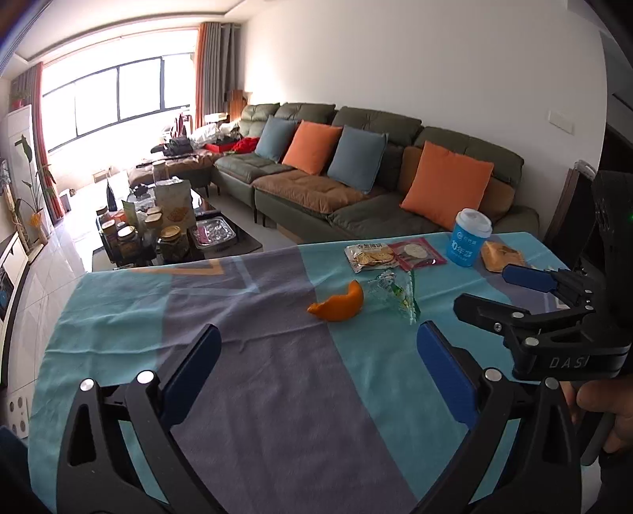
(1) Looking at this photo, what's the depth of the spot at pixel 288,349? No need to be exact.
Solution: roughly 20 cm
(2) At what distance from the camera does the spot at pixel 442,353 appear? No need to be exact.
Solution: roughly 8 cm
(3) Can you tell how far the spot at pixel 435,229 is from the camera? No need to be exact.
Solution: roughly 111 cm
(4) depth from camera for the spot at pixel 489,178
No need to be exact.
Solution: roughly 97 cm
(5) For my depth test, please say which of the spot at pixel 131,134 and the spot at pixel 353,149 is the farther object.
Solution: the spot at pixel 131,134
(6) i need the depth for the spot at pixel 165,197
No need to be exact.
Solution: roughly 82 cm
